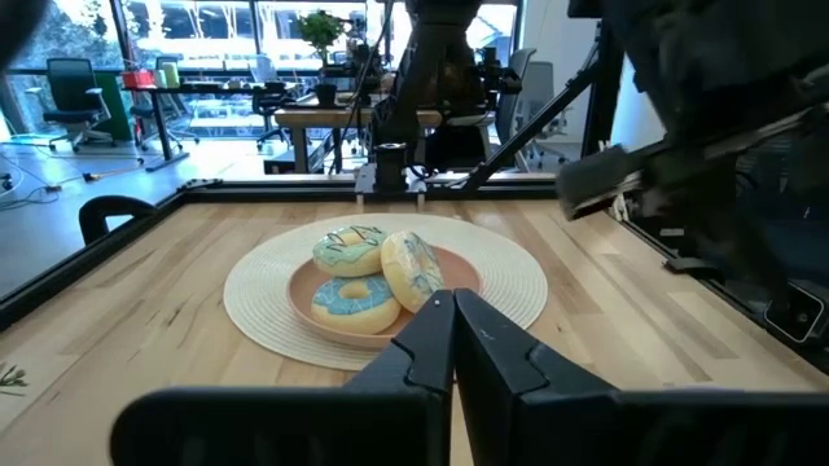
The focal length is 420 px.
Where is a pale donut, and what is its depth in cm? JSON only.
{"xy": [355, 306], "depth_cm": 36.9}
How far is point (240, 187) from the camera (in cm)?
78.9
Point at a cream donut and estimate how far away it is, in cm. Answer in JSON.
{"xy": [412, 276], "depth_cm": 36.0}
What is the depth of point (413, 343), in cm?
7.4
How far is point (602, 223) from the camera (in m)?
0.667
